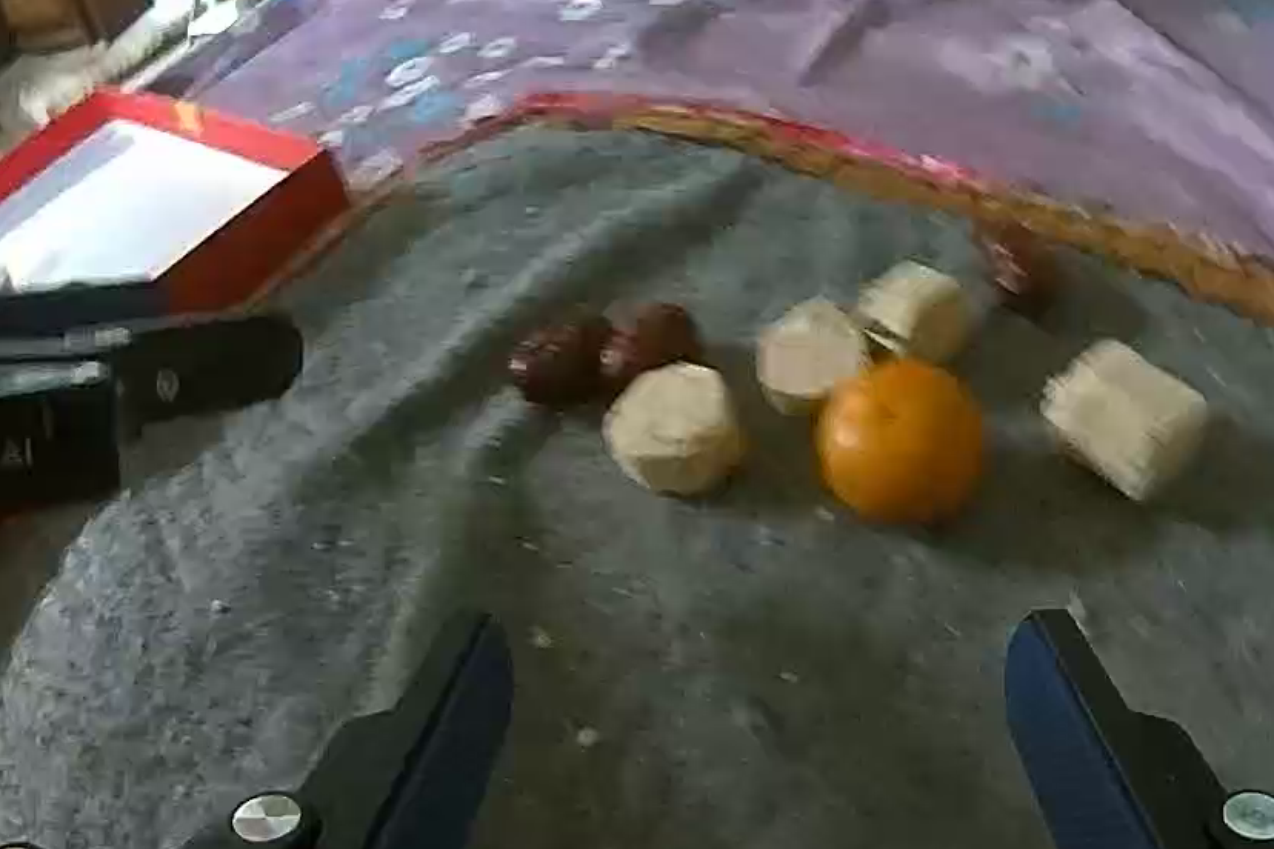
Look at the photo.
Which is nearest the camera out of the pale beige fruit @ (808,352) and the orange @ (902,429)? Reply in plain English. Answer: Of the pale beige fruit @ (808,352) and the orange @ (902,429), the shallower in depth is the orange.
